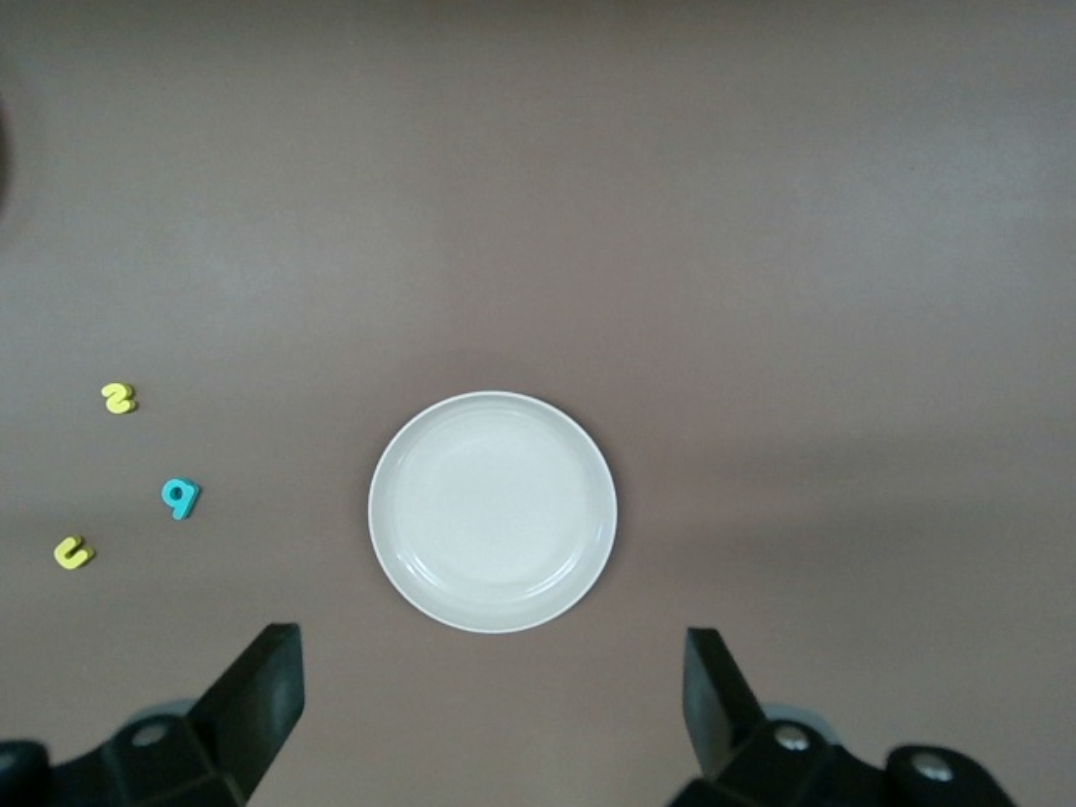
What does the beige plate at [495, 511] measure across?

Roughly 20 cm.

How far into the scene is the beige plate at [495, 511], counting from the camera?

Roughly 54 cm.

